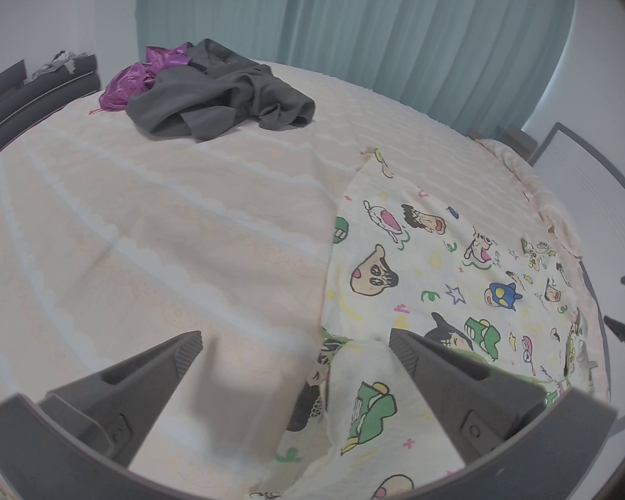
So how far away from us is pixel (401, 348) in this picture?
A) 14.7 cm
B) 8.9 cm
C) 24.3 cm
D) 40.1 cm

B) 8.9 cm

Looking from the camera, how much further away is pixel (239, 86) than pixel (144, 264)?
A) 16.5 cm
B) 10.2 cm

B) 10.2 cm

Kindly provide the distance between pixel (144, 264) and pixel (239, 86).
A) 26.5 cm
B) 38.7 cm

A) 26.5 cm

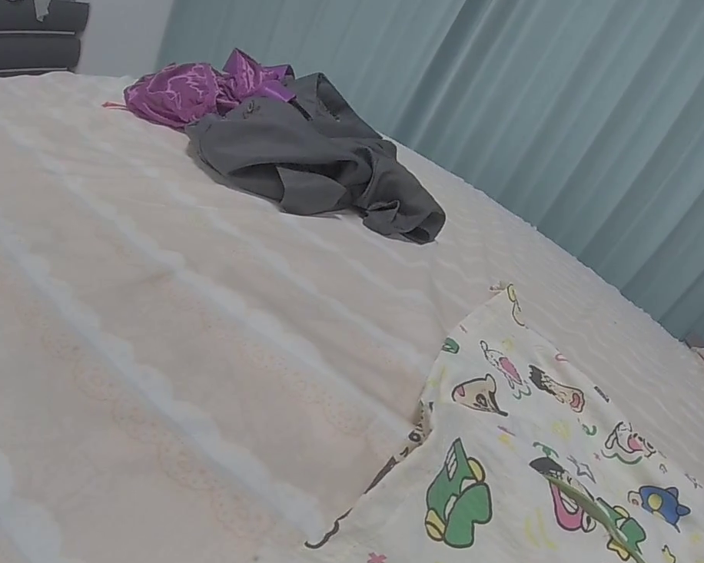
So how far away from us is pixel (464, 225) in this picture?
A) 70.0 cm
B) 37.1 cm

A) 70.0 cm

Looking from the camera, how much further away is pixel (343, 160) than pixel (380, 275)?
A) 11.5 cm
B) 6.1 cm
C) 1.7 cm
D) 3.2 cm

B) 6.1 cm

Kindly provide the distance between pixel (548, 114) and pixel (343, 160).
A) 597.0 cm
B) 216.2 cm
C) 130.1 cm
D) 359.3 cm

C) 130.1 cm

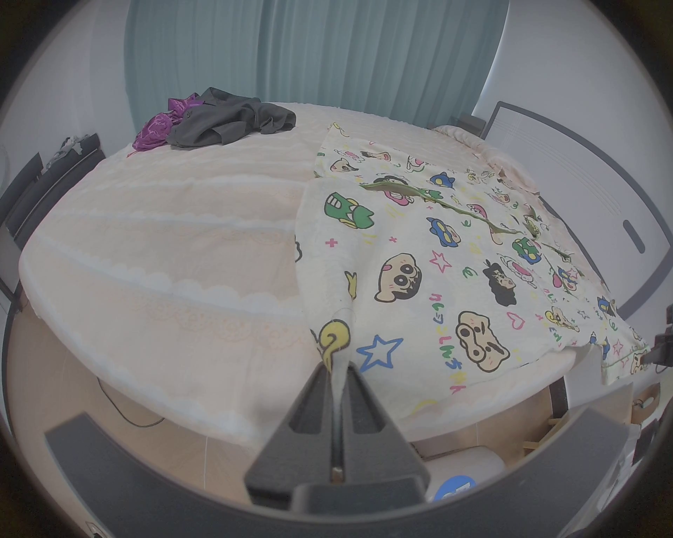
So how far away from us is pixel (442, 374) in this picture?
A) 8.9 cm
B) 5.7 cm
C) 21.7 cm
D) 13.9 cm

A) 8.9 cm

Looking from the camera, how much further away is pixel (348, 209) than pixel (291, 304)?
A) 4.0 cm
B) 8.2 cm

A) 4.0 cm

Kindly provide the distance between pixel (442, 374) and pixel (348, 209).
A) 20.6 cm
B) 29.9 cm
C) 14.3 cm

C) 14.3 cm

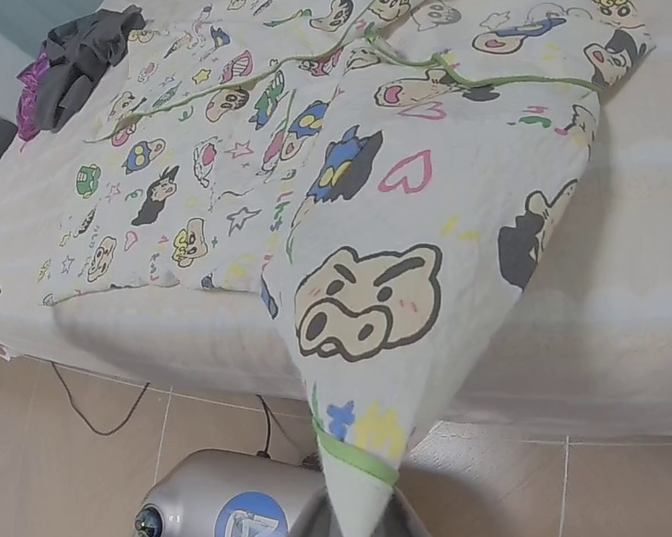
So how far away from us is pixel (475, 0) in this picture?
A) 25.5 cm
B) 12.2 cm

A) 25.5 cm

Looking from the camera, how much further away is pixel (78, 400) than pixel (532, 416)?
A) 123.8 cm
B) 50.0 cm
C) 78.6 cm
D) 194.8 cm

C) 78.6 cm

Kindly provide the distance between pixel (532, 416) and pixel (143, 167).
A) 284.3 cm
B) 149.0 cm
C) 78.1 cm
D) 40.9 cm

D) 40.9 cm

